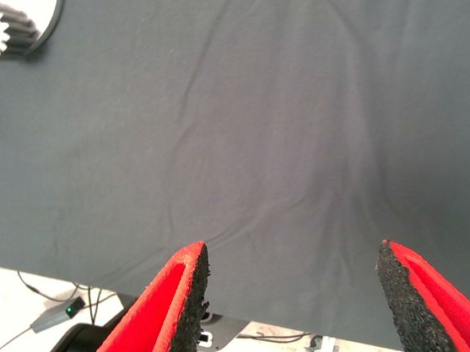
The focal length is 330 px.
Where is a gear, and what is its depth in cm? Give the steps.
Position in the image: (13, 30)
Edges: (14, 9), (14, 56)
Span in pixels = 56 − 9 = 47 px
True span ≈ 3.6 cm
Distance from the camera = focal length × true span ÷ span in pixels = 330 × 3.6 ÷ 47 = 25.3 cm
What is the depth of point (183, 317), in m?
0.070
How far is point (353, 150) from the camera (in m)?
0.269
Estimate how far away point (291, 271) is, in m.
0.306
